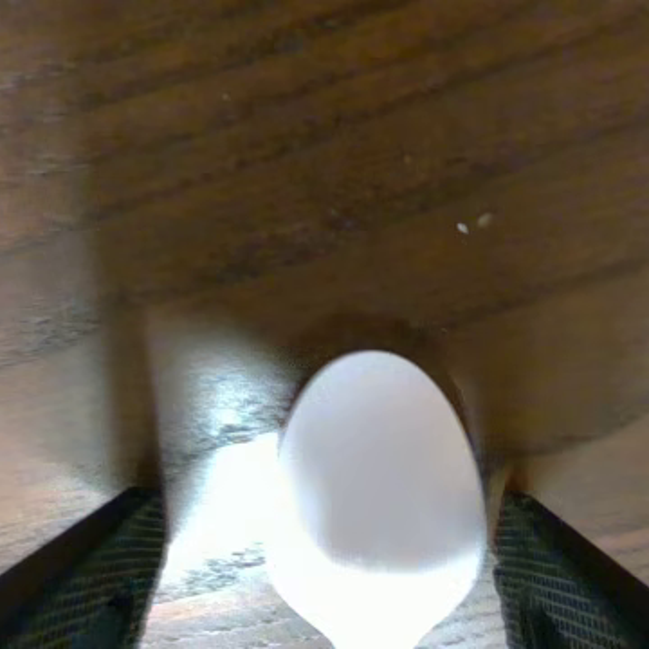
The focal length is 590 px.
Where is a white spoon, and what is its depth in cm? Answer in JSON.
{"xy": [377, 539], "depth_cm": 8.6}
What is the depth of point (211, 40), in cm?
6.9
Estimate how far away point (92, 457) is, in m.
0.092
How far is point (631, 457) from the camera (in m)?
0.091
